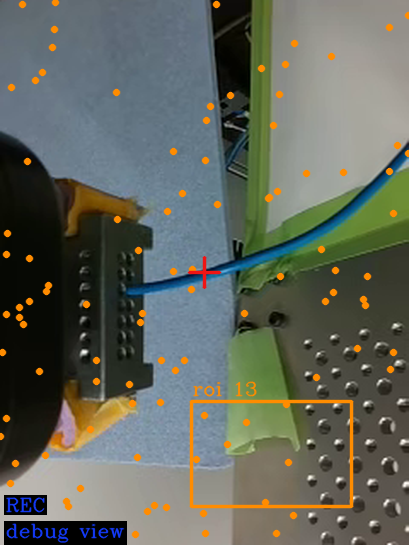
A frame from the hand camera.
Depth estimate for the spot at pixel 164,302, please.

About 43.7 cm from the camera.

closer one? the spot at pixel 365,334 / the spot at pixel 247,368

The spot at pixel 365,334 is nearer.

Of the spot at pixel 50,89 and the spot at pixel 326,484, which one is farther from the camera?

Farther: the spot at pixel 50,89

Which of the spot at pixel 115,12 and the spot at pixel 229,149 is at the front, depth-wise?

It looks like the spot at pixel 115,12 is nearer.

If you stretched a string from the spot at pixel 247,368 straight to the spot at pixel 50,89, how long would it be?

Roughly 43.1 cm.

